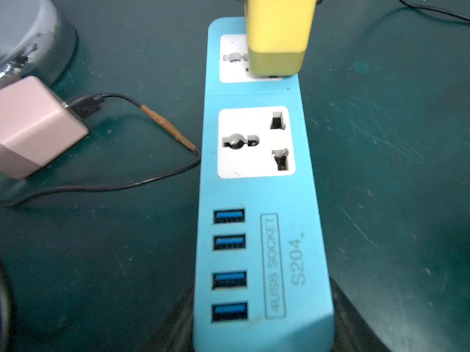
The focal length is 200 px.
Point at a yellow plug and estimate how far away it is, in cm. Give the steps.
Location: (279, 40)
Opposite edges: (247, 38), (308, 38)
Size in the image = 308 − 247 = 61 px
Actual size ≈ 2.5 cm
Distance = focal length × actual size / size in the image = 200 × 2.5 / 61 = 8.2 cm
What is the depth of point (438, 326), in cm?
9.4
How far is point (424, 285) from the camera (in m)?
0.10
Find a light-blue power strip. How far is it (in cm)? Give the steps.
Location: (259, 198)
Opposite edges: (199, 187), (314, 187)
Size in the image = 314 − 199 = 115 px
Actual size ≈ 4.6 cm
Distance = focal length × actual size / size in the image = 200 × 4.6 / 115 = 8.0 cm
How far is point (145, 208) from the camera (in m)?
0.11
